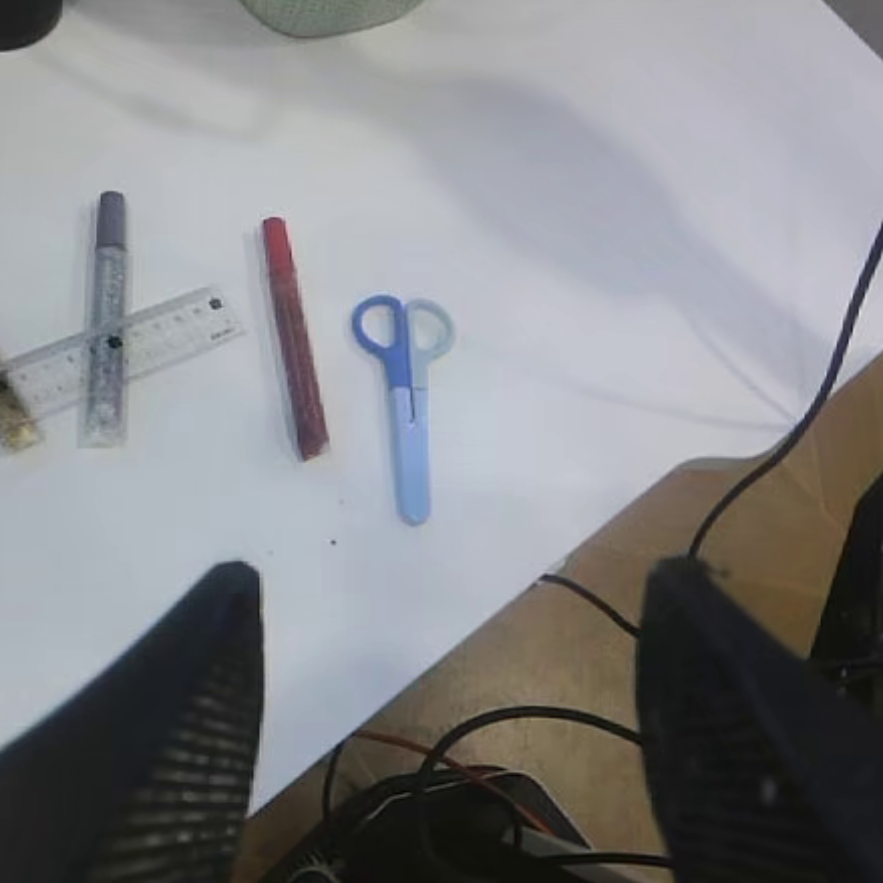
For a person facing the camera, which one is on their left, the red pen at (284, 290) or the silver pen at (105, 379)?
the red pen
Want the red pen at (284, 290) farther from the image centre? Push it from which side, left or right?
right
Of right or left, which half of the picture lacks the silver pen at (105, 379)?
right
